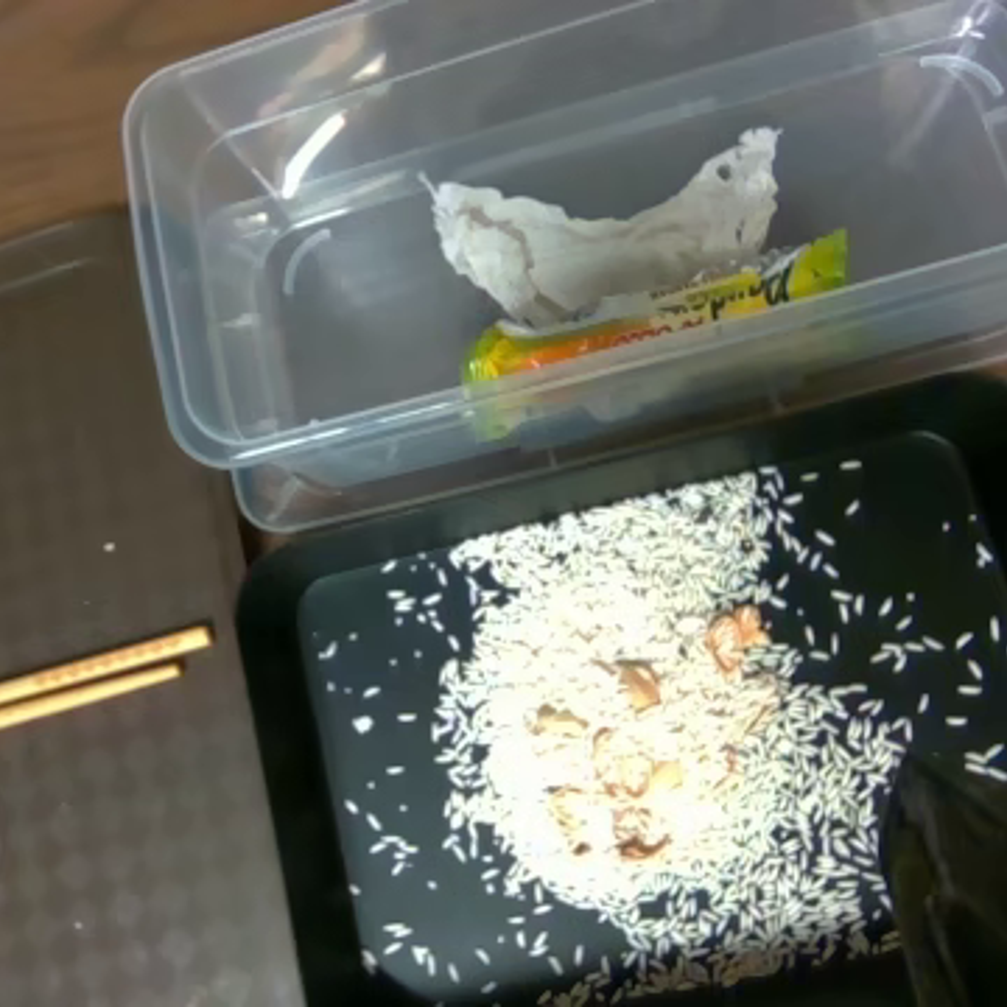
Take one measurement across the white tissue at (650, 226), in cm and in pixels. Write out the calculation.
True size ~ 11.8 cm
Edges: (450, 262), (776, 205)
Size in pixels = sqrt((776 - 450)**2 + (262 - 205)**2) = 331 px
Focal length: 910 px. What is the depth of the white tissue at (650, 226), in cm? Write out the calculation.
Depth = focal length * true size / size in pixels = 910 * 11.8 / 331 = 32.4 cm
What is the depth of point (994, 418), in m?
0.299
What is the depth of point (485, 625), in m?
0.338
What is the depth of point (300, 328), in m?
0.368
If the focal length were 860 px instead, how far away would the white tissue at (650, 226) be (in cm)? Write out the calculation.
Depth = focal length * true size / size in pixels = 860 * 11.8 / 331 = 30.7 cm
